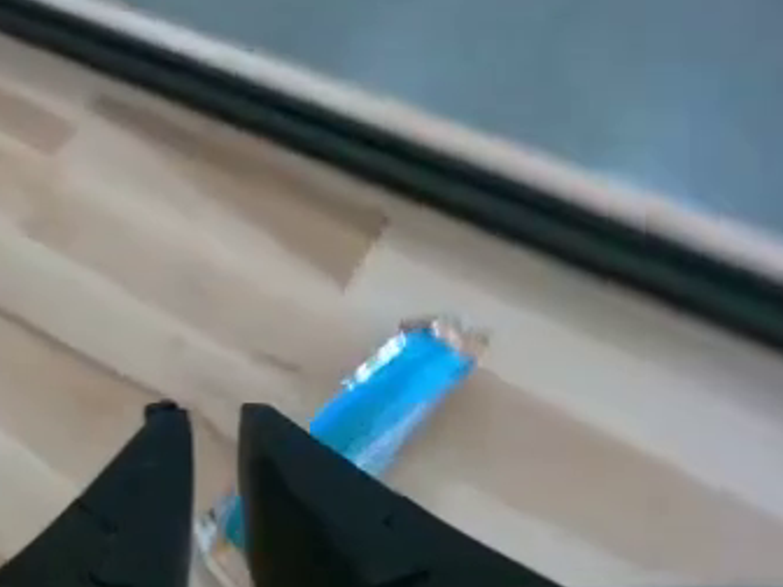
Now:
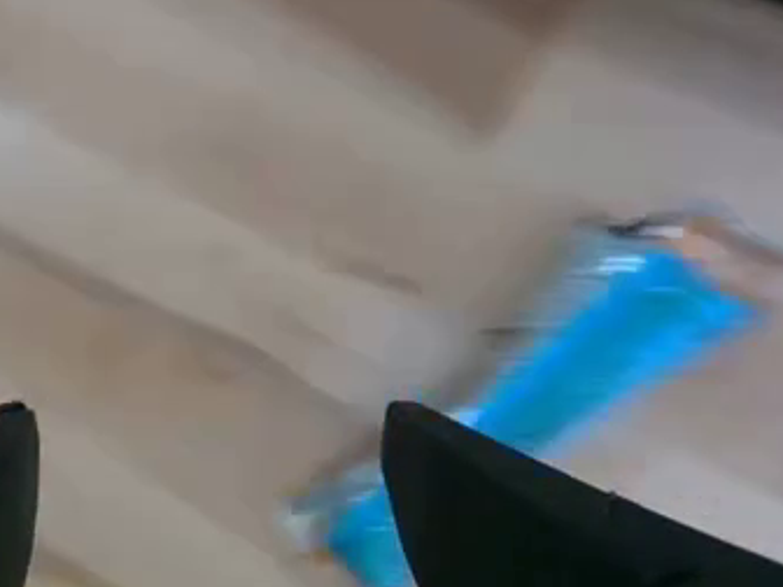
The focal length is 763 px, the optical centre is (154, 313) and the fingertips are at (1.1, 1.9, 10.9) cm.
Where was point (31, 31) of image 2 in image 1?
[85, 213]
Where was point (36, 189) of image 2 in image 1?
[63, 300]
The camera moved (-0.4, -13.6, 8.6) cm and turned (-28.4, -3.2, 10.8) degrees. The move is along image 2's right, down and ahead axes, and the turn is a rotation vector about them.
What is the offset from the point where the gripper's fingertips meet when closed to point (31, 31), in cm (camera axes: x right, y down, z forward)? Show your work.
Match in image 1: (85, 213)
Lens distortion: small
Corrected for the turn = (85, 213) rotated by (28.4, 3.2, -10.8) degrees = (56, -219)
Parallax in y = -219 - 31 = -250 px
Pixels from centre = -219 - 313 = -532 px
Depth = (focal length * move down - pixels from centre * move ahead) / parallax = (763 * (-13.6) - (-532) * 8.6) / (-250) = (-10376.8 - (-4575.2)) / (-250) = -5801.6 / (-250) = 23.2 cm
Right of the camera = (x - centre x) * depth / focal length = (31 - 154) * 23.2 / 763 = -3.7 cm
Down from the camera = (y - centre y) * depth / focal length = (31 - 313) * 23.2 / 763 = -8.6 cm
Offset = (right, down, depth) - fingertips = (-3.7, -8.6, 23.2) - (1.1, 1.9, 10.9) = (-4.8, -10.5, 12.3) cm
Would the fingertips close on that exact spot? no
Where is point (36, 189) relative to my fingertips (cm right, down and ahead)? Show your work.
Match in image 1: (63, 300)
Lens distortion: small
Corrected for the turn = (63, 300) rotated by (28.4, 3.2, -10.8) degrees = (57, -96)
Parallax in y = -96 - 189 = -285 px
Pixels from centre = -96 - 313 = -409 px
Depth = (focal length * move down - pixels from centre * move ahead) / parallax = (763 * (-13.6) - (-409) * 8.6) / (-285) = (-10376.8 - (-3517.4)) / (-285) = -6859.4 / (-285) = 24.1 cm
Right of the camera = (x - centre x) * depth / focal length = (36 - 154) * 24.1 / 763 = -3.7 cm
Down from the camera = (y - centre y) * depth / focal length = (189 - 313) * 24.1 / 763 = -3.9 cm
Offset = (right, down, depth) - fingertips = (-3.7, -3.9, 24.1) - (1.1, 1.9, 10.9) = (-4.8, -5.8, 13.2) cm
Would the fingertips close on that exact spot? no
